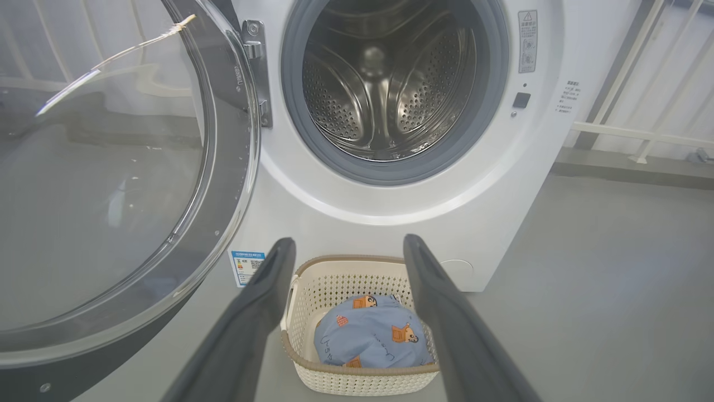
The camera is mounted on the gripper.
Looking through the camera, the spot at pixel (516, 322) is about 59.8 centimeters away.
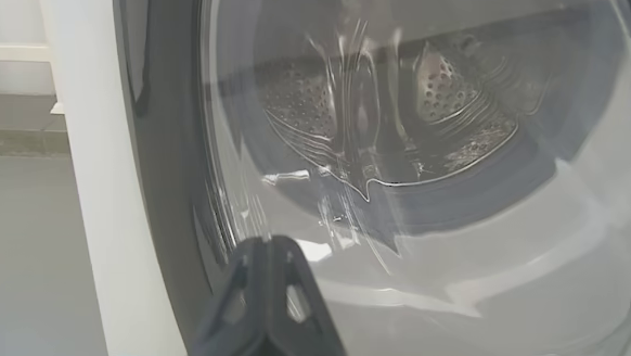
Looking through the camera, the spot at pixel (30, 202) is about 103.6 centimeters away.
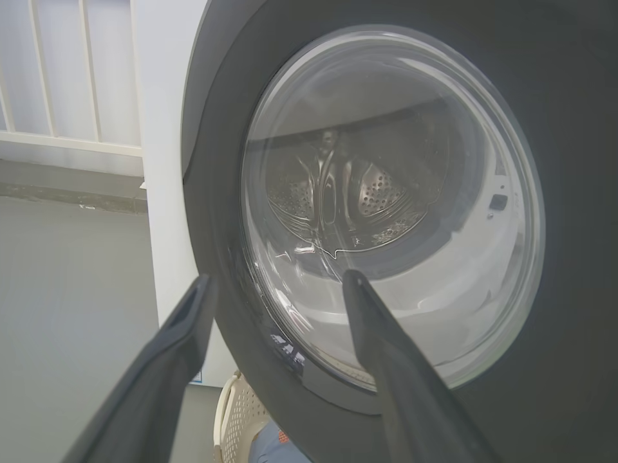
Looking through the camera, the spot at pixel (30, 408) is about 50.6 centimeters away.
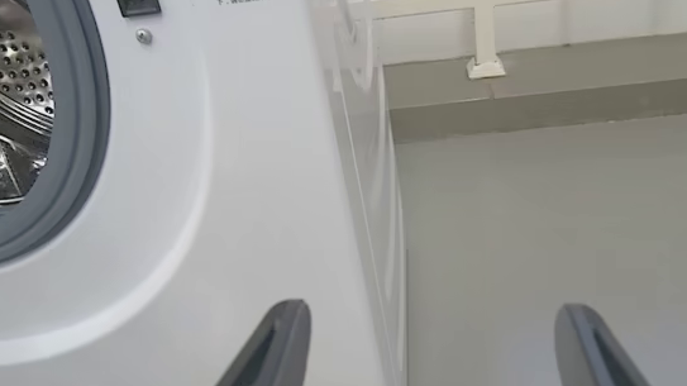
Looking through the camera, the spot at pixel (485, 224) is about 87.3 centimeters away.
